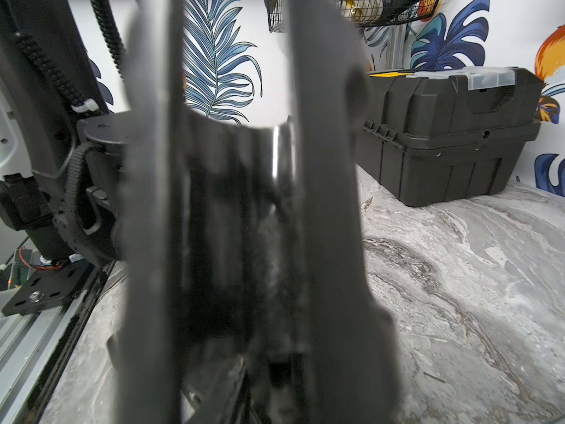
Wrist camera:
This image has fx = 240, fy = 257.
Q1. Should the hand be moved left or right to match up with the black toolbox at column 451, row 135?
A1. right

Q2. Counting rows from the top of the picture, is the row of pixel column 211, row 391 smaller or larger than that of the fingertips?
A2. larger

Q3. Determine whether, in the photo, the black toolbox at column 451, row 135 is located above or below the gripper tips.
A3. above

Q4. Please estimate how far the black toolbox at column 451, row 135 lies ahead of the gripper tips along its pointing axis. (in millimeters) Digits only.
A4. 289

